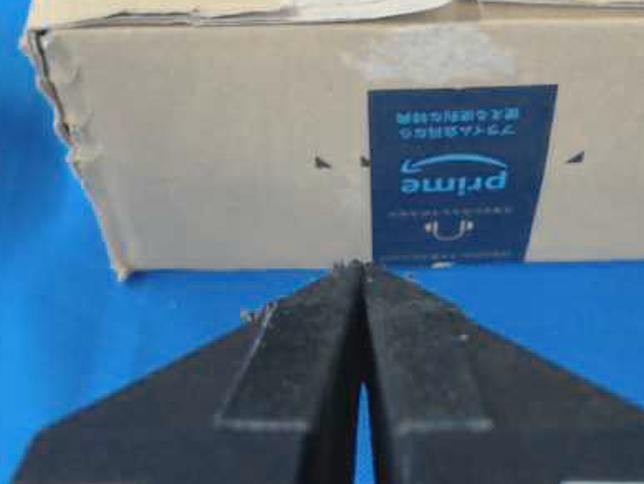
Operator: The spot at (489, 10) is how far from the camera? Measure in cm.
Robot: It's 25.4 cm away.
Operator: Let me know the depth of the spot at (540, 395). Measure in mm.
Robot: The camera is 89 mm from the spot at (540, 395).
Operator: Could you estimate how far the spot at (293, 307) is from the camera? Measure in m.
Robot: Roughly 0.123 m.
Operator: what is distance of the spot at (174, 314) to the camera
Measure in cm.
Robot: The depth is 33.3 cm.
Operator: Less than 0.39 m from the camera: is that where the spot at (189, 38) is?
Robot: yes
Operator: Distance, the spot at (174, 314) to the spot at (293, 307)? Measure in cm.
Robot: It comes to 21.5 cm.
